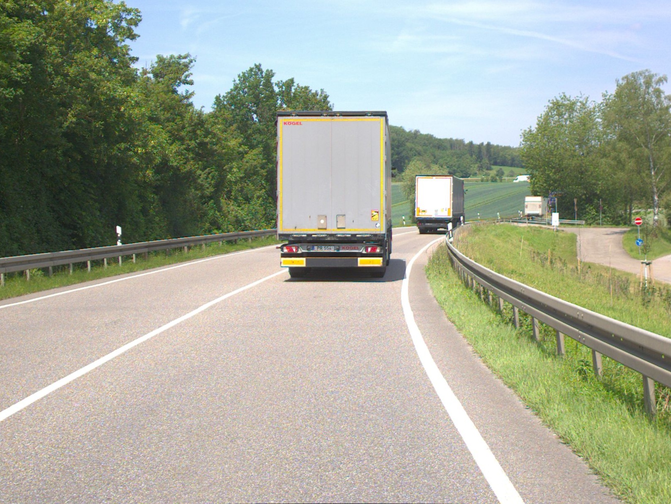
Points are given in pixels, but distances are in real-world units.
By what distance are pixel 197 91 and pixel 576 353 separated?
50179mm

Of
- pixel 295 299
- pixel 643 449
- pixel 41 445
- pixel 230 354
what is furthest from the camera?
pixel 295 299

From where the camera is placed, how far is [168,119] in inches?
2221

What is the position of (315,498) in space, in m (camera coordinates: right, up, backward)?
(-0.11, -1.35, -7.93)

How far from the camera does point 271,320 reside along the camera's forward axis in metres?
21.2

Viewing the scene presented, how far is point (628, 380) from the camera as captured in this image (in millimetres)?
12008

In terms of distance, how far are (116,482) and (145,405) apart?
10.7 feet

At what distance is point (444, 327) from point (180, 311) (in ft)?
17.3

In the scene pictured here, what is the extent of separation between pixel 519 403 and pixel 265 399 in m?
2.13

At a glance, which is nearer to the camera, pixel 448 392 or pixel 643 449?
pixel 643 449

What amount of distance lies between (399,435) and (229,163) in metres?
65.2

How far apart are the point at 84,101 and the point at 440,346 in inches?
1109

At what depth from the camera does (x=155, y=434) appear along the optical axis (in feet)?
33.6

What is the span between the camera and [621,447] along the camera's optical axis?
886cm

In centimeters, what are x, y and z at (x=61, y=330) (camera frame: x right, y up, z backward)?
(-366, -104, -1922)

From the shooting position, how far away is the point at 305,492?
8127mm

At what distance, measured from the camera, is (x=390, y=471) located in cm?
878

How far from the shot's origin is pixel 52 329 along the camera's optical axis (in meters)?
19.5

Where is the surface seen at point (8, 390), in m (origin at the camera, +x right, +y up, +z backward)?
(-2.90, -1.22, -12.72)

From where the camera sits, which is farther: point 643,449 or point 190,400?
point 190,400

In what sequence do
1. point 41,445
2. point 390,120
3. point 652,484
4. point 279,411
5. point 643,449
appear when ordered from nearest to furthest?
point 652,484, point 643,449, point 41,445, point 279,411, point 390,120

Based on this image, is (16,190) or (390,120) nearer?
(390,120)

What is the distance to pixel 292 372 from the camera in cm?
1422
